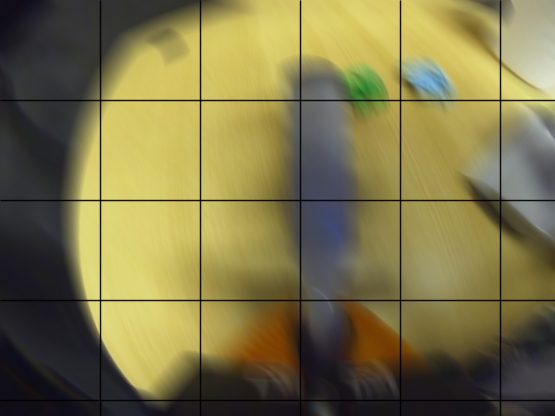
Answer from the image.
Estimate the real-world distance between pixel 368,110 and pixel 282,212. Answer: 14.0 cm
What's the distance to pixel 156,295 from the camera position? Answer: 18.3 cm
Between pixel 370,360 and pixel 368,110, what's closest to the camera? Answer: pixel 370,360
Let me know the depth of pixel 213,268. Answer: 18.3 cm
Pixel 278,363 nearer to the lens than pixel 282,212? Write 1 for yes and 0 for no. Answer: 1
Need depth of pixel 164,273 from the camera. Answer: 18.7 cm
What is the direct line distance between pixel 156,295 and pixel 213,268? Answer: 6.8 cm
